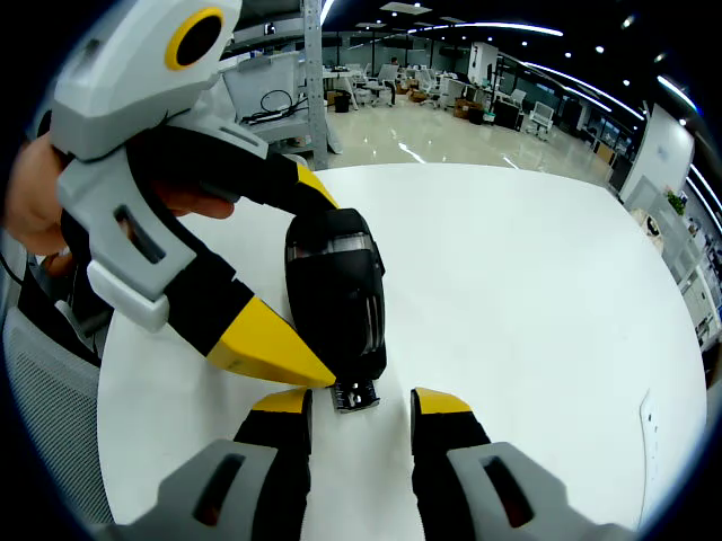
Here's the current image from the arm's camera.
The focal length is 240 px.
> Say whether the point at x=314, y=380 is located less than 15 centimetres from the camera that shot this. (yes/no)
Yes
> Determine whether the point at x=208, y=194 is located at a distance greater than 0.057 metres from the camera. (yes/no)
Yes
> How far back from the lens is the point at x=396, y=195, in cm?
The point at x=396, y=195 sits about 24.5 centimetres away.
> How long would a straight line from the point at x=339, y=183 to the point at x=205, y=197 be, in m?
~0.178 metres
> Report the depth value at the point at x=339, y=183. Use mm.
Roughly 258 millimetres.
